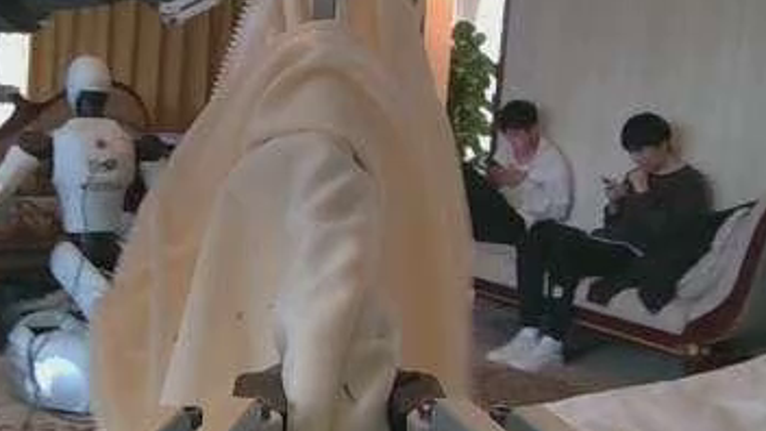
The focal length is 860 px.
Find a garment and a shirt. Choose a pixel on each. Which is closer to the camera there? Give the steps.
Garment: at (556, 253), depth ≈ 357.2 cm
Shirt: at (542, 194), depth ≈ 446.1 cm
Depths: 357.2 < 446.1
Closer to the camera: garment
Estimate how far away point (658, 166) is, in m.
3.86
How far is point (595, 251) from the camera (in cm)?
361.6
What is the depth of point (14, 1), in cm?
43.7
